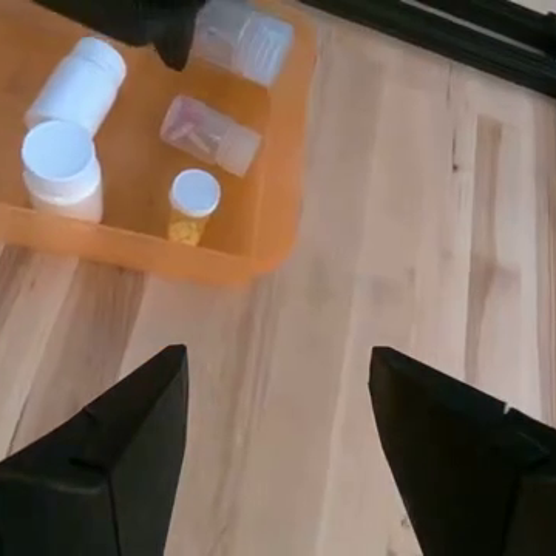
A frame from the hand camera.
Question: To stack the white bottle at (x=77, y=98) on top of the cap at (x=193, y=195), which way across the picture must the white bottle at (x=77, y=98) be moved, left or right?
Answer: Right.

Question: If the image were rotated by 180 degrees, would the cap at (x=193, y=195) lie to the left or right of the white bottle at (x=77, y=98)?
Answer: Left.

